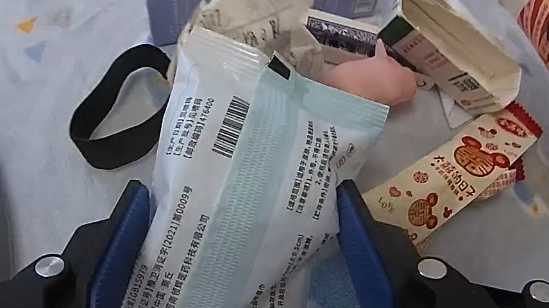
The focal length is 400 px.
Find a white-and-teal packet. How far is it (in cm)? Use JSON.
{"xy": [238, 221], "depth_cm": 10.1}
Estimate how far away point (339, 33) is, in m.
0.22
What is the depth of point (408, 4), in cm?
18.5
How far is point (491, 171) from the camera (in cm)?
15.3
